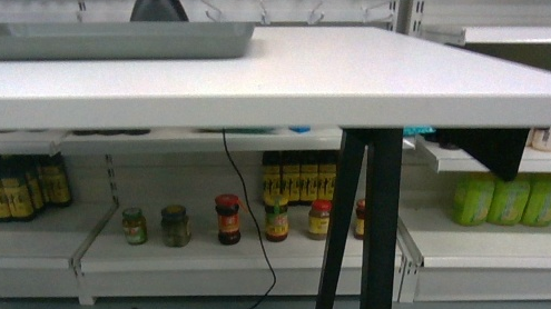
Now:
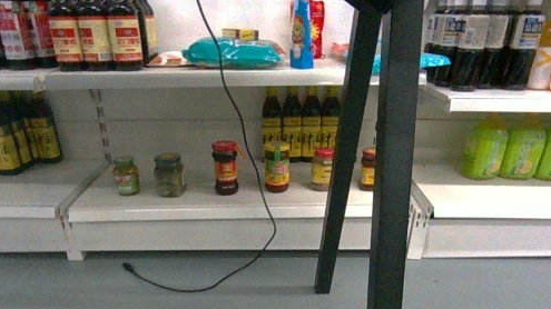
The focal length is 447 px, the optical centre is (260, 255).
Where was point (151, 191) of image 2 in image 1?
[158, 240]
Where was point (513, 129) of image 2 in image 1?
[499, 180]
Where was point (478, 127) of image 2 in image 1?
[465, 177]
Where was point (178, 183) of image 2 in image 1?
[184, 234]
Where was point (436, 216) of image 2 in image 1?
[426, 264]
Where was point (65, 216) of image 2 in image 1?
[78, 266]
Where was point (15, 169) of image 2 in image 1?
[28, 216]
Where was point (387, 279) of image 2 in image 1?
out of view
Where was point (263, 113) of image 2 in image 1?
[263, 161]
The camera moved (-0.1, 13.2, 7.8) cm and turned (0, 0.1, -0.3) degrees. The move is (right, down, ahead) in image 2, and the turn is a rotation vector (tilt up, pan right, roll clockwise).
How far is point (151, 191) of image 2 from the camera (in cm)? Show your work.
In image 1: (158, 240)
Lens distortion: small
With the camera's turn undone = (158, 240) rotated by (0, -0.1, 0.3) degrees = (157, 239)
Disparity in y = 239 − 191 = 48 px
Pixels from centre = 239 − 255 = -16 px
Depth = (focal length × move down − pixels from centre × move ahead) / disparity = (447 × 13.2 − (-16) × 7.8) / 48 = (5900.4 − (-124.8)) / 48 = 6025.2 / 48 = 125.5 cm
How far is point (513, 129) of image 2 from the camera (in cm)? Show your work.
In image 1: (499, 180)
Lens distortion: small
With the camera's turn undone = (499, 180) rotated by (0, -0.1, 0.3) degrees = (498, 181)
Disparity in y = 181 − 129 = 52 px
Pixels from centre = 181 − 255 = -74 px
Depth = (focal length × move down − pixels from centre × move ahead) / disparity = (447 × 13.2 − (-74) × 7.8) / 52 = (5900.4 − (-577.2)) / 52 = 6477.6 / 52 = 124.6 cm
